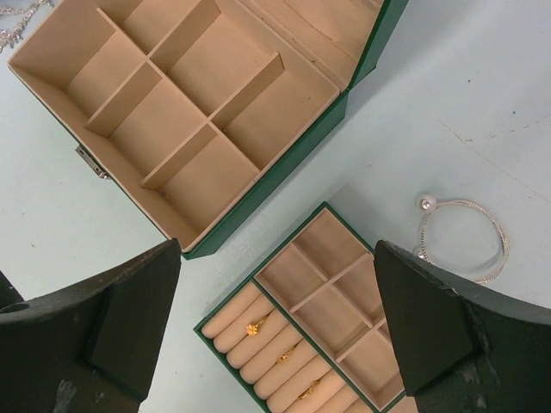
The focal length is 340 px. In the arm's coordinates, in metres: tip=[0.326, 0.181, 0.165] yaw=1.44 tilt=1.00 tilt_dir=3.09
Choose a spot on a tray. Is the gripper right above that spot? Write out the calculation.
Tray: pixel (262, 268)
Where the gripper would land: (299, 246)
Offset right in the picture ≈ -0.032 m
Offset up in the picture ≈ -0.018 m
Picture right, in the arm's axes = (cos(yaw), sin(yaw)) = (cos(1.44), sin(1.44)) = (0.130, 0.991)
Picture up, in the arm's axes = (-sin(yaw), cos(yaw)) = (-0.991, 0.130)
Move = offset right × picture right + offset up × picture up = -0.032 × (0.130, 0.991) + (-0.018) × (-0.991, 0.130) = (0.014, -0.034) m
New position = tip + move = (0.326, 0.181) + (0.014, -0.034) = (0.340, 0.147) m
Distance to move = √(0.014² + (-0.034)²) = 0.037 m
Lined up (within 0.02 m)? 0.037 ≥ 0.02, so no
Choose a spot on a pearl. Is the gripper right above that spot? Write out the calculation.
Pearl: pixel (466, 242)
Where the gripper would land: (299, 246)
Offset right in the picture ≈ 0.137 m
Offset up in the picture ≈ 0.002 m
Picture right, in the arm's axes = (cos(yaw), sin(yaw)) = (cos(1.44), sin(1.44)) = (0.130, 0.991)
Picture up, in the arm's axes = (-sin(yaw), cos(yaw)) = (-0.991, 0.130)
Move = offset right × picture right + offset up × picture up = 0.137 × (0.130, 0.991) + 0.002 × (-0.991, 0.130) = (0.016, 0.136) m
New position = tip + move = (0.326, 0.181) + (0.016, 0.136) = (0.342, 0.317) m
Distance to move = √(0.016² + 0.136²) = 0.137 m
Lined up (within 0.02 m)? 0.137 ≥ 0.02, so no
